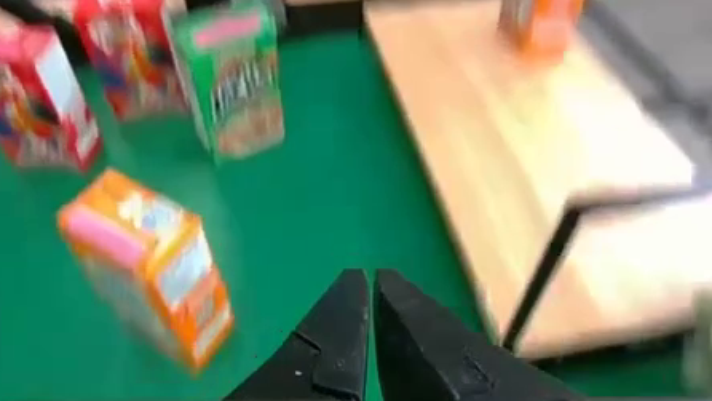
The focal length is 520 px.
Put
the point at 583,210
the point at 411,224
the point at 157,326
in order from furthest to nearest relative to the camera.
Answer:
the point at 411,224, the point at 157,326, the point at 583,210

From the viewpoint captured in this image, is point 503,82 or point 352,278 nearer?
point 352,278

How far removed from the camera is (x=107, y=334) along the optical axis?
0.360 metres

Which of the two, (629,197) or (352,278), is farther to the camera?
(629,197)

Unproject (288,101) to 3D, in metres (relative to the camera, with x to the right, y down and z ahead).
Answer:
(-0.070, -0.101, 0.531)

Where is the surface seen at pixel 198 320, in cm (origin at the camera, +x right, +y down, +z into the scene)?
(-9.6, 7.3, 31.1)

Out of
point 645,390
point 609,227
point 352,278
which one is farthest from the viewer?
point 609,227

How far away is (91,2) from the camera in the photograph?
16.84 inches

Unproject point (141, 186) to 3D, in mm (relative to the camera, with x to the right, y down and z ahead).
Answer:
(-191, -13, 454)

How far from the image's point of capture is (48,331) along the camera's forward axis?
360 millimetres

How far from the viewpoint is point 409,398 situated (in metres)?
0.077

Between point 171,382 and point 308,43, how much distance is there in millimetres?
404

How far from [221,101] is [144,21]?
0.335 feet

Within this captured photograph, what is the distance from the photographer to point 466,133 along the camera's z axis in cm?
43.5

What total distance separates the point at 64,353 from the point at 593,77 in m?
0.489

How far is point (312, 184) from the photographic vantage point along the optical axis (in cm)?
45.6

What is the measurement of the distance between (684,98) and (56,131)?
1.960 m

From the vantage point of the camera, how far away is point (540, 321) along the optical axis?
0.321 meters

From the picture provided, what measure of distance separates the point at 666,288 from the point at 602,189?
0.283 feet

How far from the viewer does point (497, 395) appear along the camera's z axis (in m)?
0.060

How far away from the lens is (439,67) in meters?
0.493

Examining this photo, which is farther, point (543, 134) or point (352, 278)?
point (543, 134)

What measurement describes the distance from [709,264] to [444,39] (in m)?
0.303
